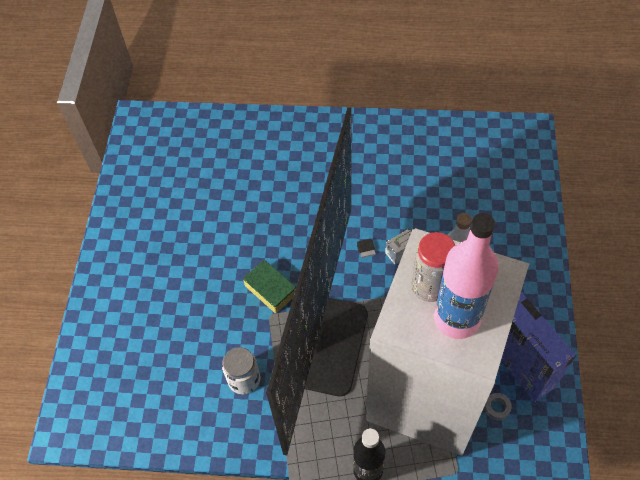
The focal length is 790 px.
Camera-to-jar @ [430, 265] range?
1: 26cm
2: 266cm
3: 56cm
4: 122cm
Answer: 4
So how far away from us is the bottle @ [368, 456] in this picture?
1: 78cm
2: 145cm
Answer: 2
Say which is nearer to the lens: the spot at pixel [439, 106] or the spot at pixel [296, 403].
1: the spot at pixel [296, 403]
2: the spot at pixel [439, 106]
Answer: 1
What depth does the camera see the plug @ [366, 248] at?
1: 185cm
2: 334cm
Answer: 1
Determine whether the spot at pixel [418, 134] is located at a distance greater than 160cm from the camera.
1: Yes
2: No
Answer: 1
